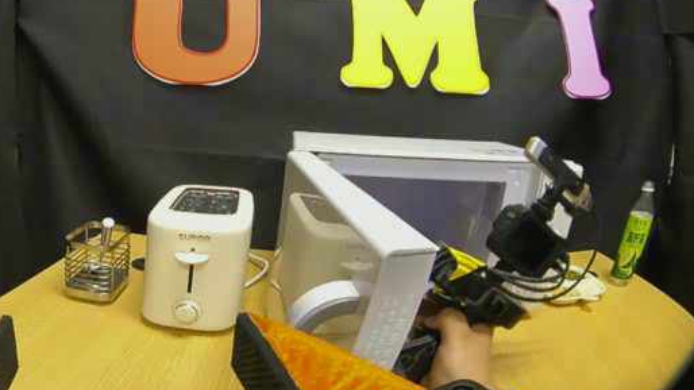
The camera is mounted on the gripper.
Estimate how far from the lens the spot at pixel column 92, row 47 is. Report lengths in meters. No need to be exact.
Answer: About 0.71 meters.
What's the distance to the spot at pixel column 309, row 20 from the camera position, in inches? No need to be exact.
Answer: Looks like 33 inches.
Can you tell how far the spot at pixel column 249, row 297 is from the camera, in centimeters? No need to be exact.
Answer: Somewhere near 60 centimeters.
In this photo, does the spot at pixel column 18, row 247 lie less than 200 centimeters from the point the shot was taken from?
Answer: yes
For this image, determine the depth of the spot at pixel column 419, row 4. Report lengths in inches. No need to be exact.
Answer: Roughly 34 inches from the viewpoint.
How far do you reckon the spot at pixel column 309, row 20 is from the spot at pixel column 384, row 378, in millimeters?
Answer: Close to 848 millimeters.
